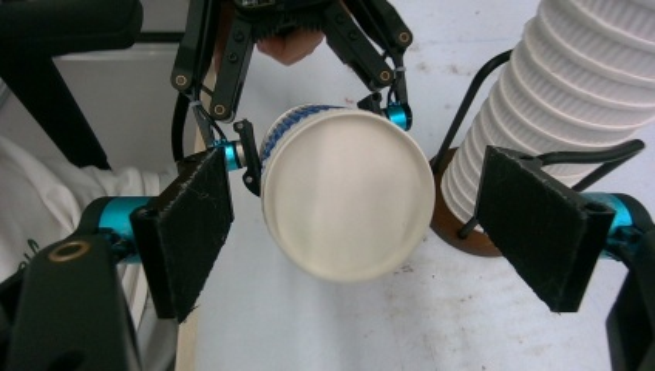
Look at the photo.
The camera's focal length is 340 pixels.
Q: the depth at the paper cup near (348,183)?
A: 12.5 cm
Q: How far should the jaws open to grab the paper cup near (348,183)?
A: 6.3 cm
